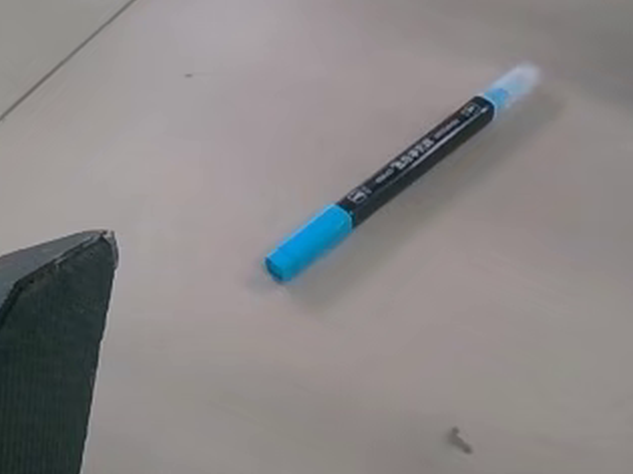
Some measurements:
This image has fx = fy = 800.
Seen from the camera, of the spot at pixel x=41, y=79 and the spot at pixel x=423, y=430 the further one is the spot at pixel x=41, y=79.
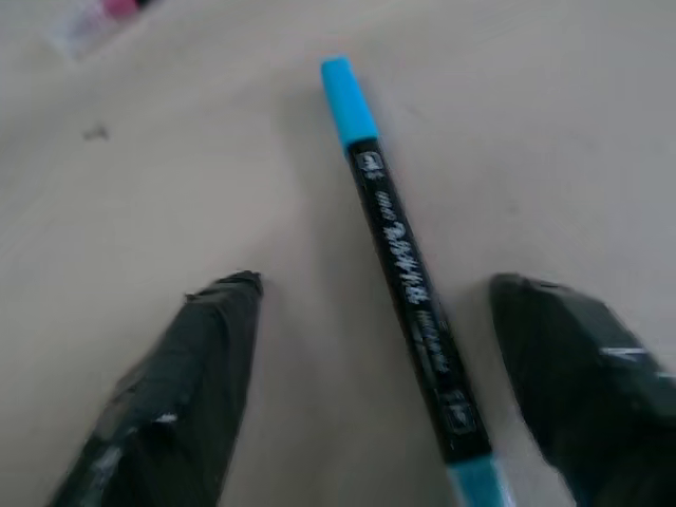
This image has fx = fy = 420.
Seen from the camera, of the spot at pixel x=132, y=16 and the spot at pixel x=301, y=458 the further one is the spot at pixel x=132, y=16.
